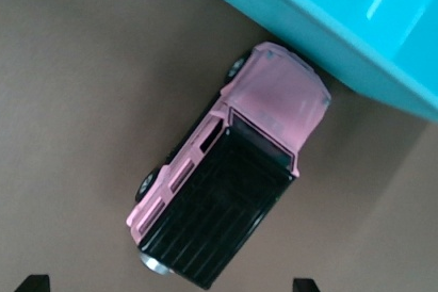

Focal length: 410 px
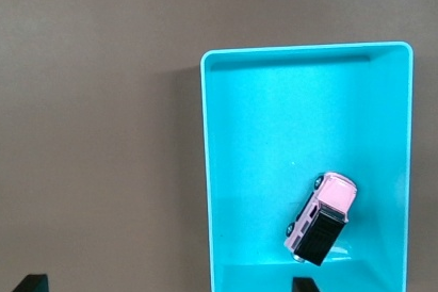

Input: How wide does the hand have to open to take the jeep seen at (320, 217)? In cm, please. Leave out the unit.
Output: 5.7
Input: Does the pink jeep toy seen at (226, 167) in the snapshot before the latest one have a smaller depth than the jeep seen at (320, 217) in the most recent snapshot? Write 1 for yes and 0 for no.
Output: 1
